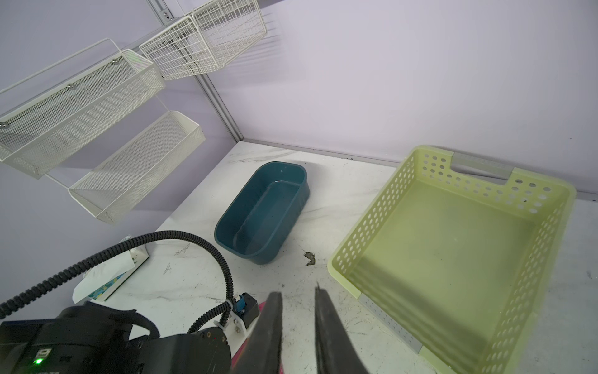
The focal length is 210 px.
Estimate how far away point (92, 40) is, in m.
0.52
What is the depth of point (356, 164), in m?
0.55
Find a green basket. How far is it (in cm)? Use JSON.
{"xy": [372, 233], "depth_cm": 39.7}
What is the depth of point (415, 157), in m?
0.42
